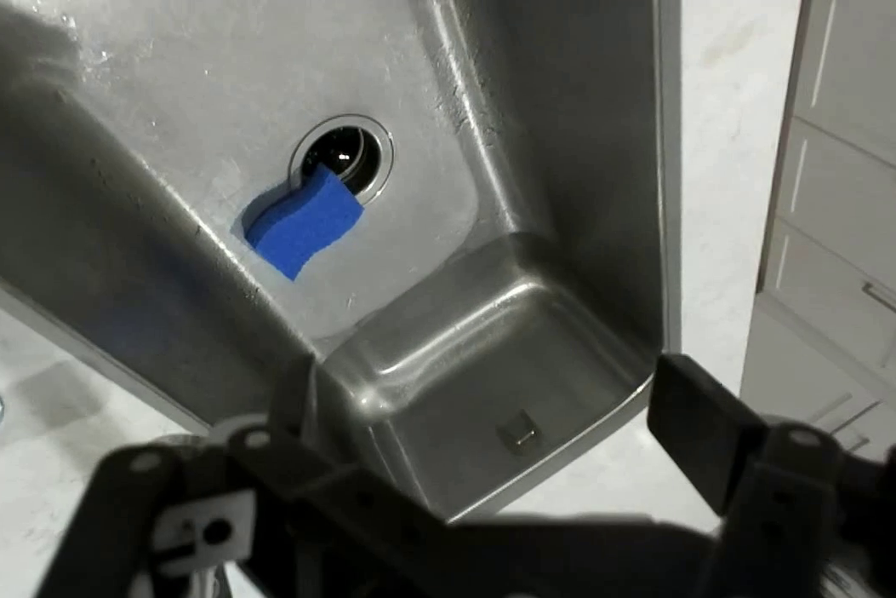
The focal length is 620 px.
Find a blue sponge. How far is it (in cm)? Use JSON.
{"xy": [311, 215], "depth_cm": 64.3}
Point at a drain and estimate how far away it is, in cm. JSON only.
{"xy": [349, 146], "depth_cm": 64.3}
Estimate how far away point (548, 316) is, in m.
0.856
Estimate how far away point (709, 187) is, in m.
0.519
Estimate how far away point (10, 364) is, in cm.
33.6
